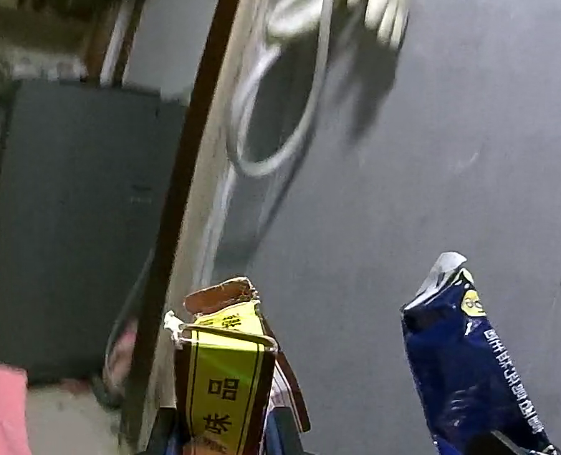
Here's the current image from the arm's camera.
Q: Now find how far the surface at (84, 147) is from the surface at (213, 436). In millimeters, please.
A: 1052 mm
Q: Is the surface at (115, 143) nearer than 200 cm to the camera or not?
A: Yes
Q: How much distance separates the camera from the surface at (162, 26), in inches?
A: 58.8 in
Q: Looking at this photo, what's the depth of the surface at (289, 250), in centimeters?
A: 86.5 cm
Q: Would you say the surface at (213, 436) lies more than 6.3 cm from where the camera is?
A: Yes
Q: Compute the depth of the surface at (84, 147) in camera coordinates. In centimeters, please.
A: 100.5 cm
